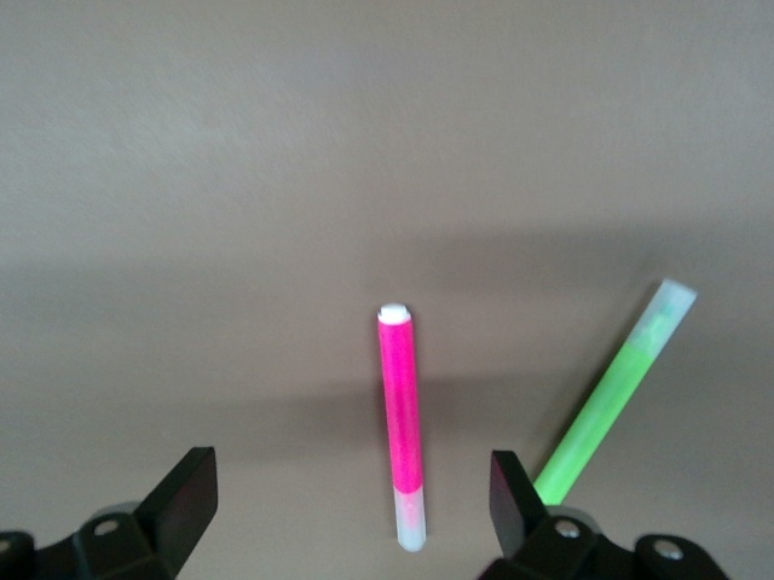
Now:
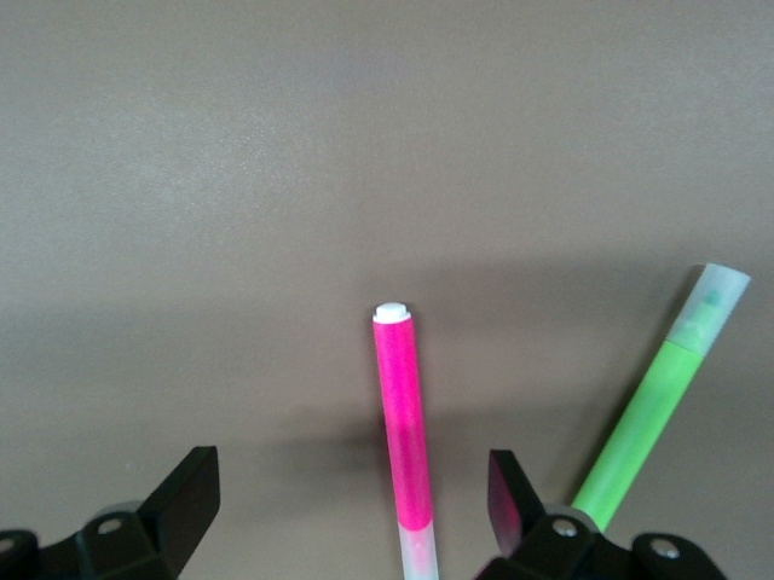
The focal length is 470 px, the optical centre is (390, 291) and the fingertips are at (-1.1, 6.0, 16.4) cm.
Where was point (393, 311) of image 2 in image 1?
[395, 311]
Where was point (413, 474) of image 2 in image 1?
[408, 448]
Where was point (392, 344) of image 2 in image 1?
[394, 342]
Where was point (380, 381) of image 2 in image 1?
[382, 369]
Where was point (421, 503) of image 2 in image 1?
[414, 471]
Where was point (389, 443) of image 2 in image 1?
[388, 421]
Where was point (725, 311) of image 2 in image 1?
[674, 321]
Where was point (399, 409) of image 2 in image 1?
[398, 396]
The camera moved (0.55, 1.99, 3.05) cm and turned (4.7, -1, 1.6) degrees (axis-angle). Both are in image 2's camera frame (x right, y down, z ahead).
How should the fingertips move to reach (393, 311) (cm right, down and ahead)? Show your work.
In image 1: (395, 311)
Lens distortion: small
With the camera's turn undone = (395, 311) rotated by (-4.7, 1, -1.6) degrees = (404, 350)
Shift in y = 350 − 311 = 39 px
Pixels from centre = 350 − 291 = 59 px
Depth = (focal length × move down − pixels from centre × move ahead) ÷ shift = (470 × 1.99 − 59 × 3.05) ÷ 39 = (935.3 − 179.95) ÷ 39 = 755.35 ÷ 39 = 19.4 cm
Right of the camera = (x − centre x) × depth ÷ focal length = (393 − 390) × 19.4 ÷ 470 = 0.1 cm
Down from the camera = (y − centre y) × depth ÷ focal length = (311 − 291) × 19.4 ÷ 470 = 0.8 cm
Offset = (right, down, depth) − fingertips = (0.1, 0.8, 19.4) − (-1.1, 6.0, 16.4) = (1.2, -5.2, 3.0) cm
Between the fingers? no
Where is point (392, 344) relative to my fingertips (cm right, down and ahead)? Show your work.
In image 1: (394, 342)
Lens distortion: small
With the camera's turn undone = (394, 342) rotated by (-4.7, 1, -1.6) degrees = (404, 381)
Shift in y = 381 − 344 = 37 px
Pixels from centre = 381 − 291 = 90 px
Depth = (focal length × move down − pixels from centre × move ahead) ÷ shift = (470 × 1.99 − 90 × 3.05) ÷ 37 = (935.3 − 274.5) ÷ 37 = 660.8 ÷ 37 = 17.9 cm
Right of the camera = (x − centre x) × depth ÷ focal length = (392 − 390) × 17.9 ÷ 470 = 0.1 cm
Down from the camera = (y − centre y) × depth ÷ focal length = (344 − 291) × 17.9 ÷ 470 = 2.0 cm
Offset = (right, down, depth) − fingertips = (0.1, 2.0, 17.9) − (-1.1, 6.0, 16.4) = (1.2, -4.0, 1.5) cm
Between the fingers? no
